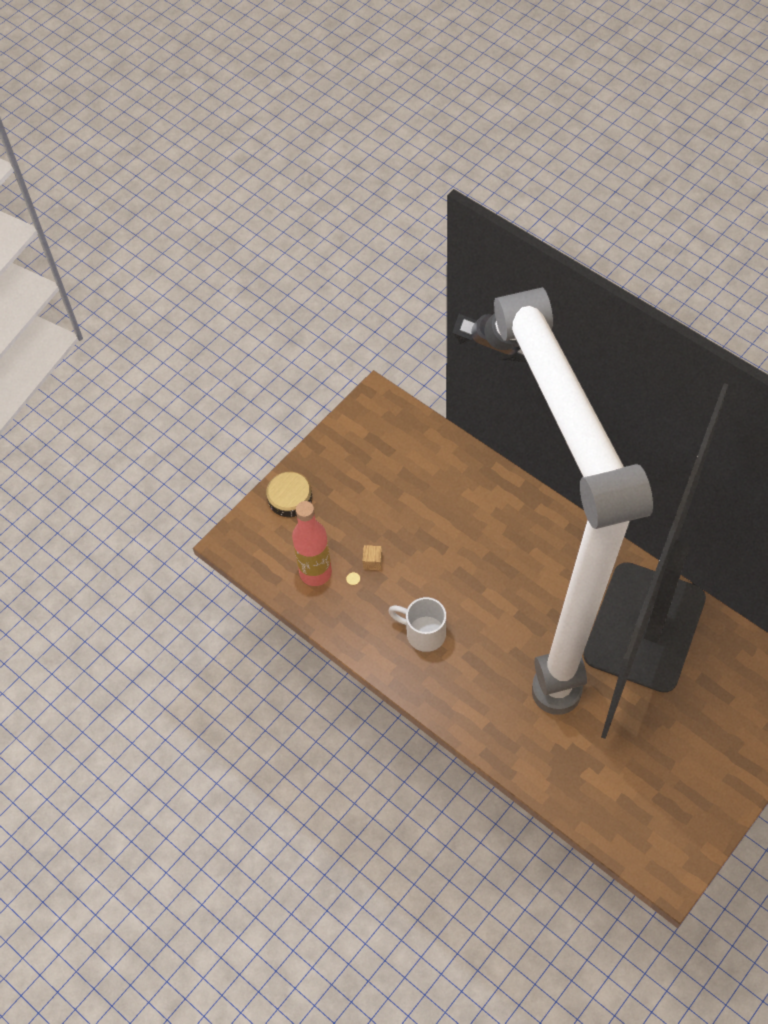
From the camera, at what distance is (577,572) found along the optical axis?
187.6 centimetres

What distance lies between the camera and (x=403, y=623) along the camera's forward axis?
242.4cm

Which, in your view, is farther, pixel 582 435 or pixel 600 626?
pixel 600 626

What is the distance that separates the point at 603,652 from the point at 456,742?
30.7 centimetres

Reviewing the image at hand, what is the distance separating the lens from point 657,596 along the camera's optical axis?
7.403 feet

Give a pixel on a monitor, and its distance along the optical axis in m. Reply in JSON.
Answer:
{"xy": [627, 601], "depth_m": 2.440}

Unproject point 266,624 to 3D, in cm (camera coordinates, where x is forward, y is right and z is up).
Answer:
(326.0, -28.1, -26.9)

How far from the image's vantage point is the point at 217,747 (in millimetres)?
3110

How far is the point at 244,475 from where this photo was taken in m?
3.472

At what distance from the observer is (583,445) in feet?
5.689

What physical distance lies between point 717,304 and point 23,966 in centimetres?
239.8

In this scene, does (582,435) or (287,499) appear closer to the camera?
(582,435)

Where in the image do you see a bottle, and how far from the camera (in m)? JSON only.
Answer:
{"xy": [311, 547], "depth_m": 2.366}

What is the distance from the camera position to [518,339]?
197.5cm

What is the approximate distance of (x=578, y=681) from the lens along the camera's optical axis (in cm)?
226.5

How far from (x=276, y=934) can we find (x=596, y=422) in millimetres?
1599

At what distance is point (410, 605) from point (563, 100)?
2.266 meters

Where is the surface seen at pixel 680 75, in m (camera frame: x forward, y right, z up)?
(4.126, 0.898, 1.323)
